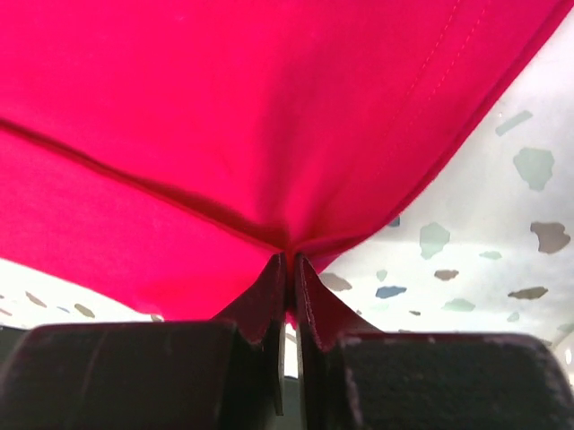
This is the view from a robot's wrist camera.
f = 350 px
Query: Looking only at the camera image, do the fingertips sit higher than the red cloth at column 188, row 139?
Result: no
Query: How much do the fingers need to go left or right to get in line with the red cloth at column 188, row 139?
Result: left 39 mm
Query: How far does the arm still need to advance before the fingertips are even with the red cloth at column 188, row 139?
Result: 29 mm
